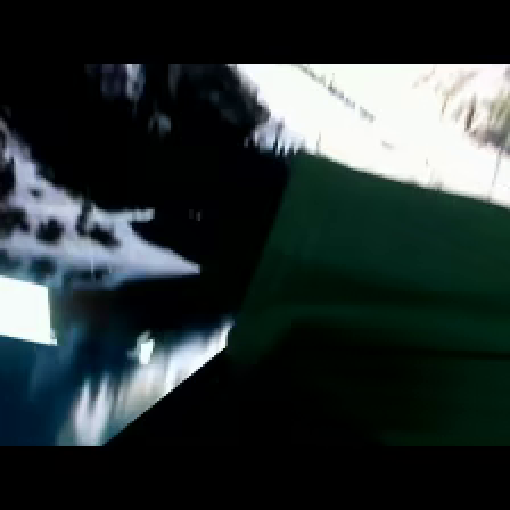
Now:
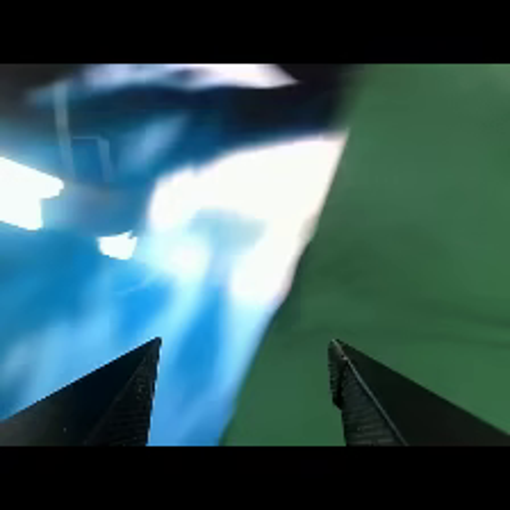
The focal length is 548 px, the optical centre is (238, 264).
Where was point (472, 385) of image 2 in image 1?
out of view
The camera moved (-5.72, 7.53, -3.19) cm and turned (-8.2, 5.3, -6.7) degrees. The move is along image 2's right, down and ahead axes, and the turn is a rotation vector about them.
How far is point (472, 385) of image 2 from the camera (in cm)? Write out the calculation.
In image 1: out of view, so can't triangulate
Estimated depth ~ 34.9 cm
